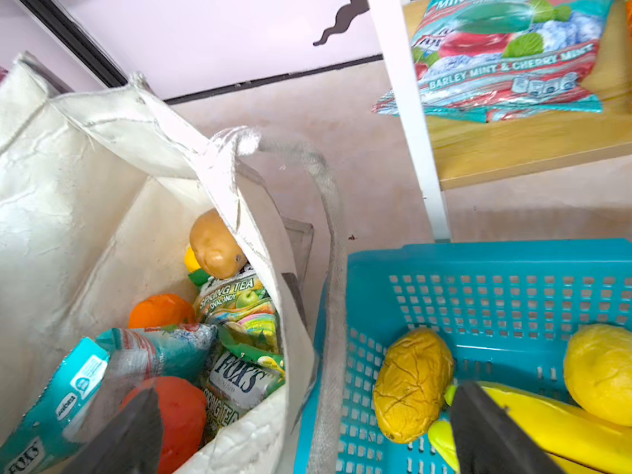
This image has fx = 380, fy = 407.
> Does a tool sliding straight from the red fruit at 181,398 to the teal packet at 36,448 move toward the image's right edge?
no
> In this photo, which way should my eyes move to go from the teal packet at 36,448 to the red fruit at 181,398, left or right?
right
